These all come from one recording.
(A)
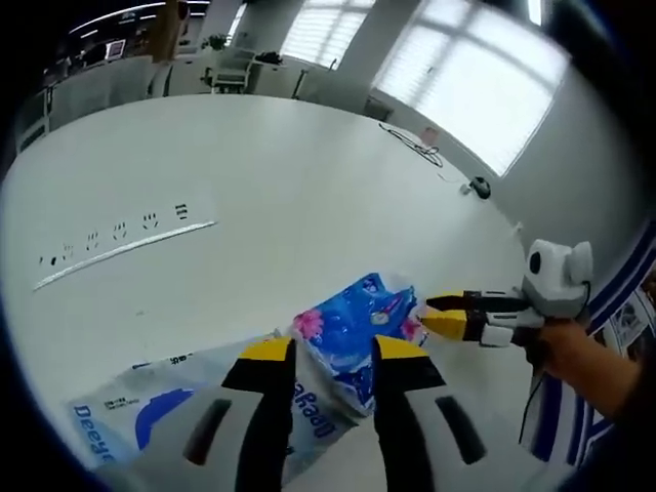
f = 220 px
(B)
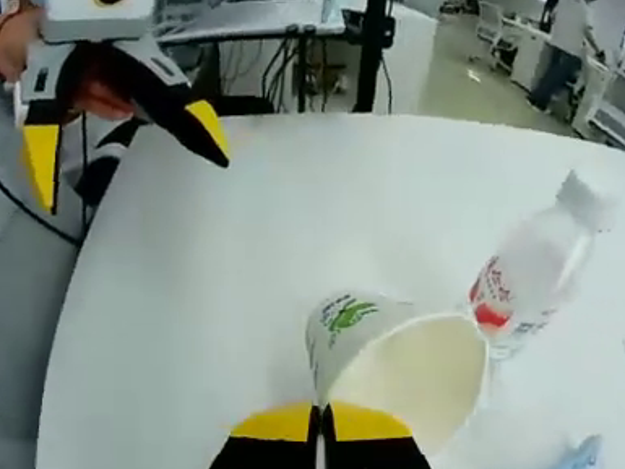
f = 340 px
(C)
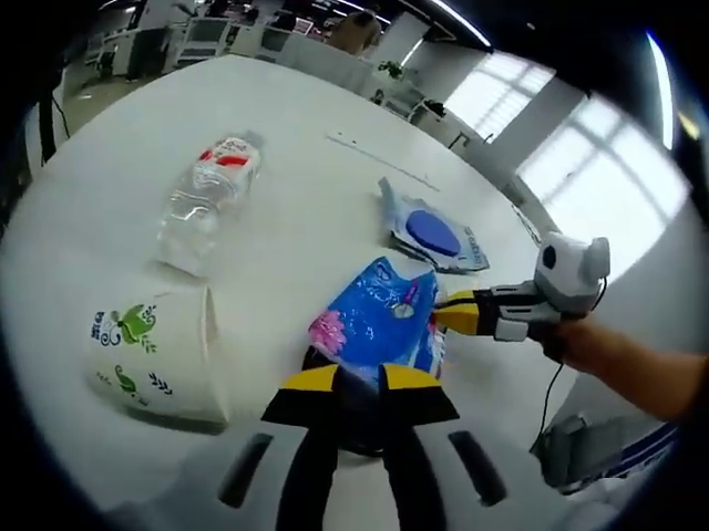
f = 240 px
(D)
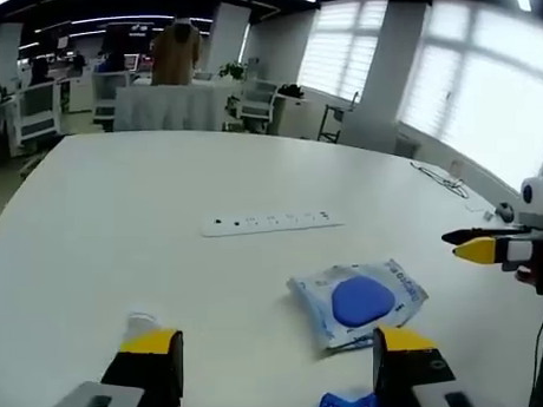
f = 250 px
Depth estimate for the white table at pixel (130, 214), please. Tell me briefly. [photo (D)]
The camera is 15.3 inches from the white table at pixel (130, 214).
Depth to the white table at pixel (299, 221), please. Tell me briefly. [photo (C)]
About 9.1 inches from the camera.
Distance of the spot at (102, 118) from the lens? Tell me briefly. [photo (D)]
Approximately 84.6 inches.
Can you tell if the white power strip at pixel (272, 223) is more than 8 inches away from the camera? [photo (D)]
Yep
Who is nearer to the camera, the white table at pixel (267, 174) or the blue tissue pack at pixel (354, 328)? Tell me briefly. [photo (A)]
The blue tissue pack.
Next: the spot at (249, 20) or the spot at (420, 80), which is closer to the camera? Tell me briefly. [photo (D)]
The nearer one is the spot at (420, 80).
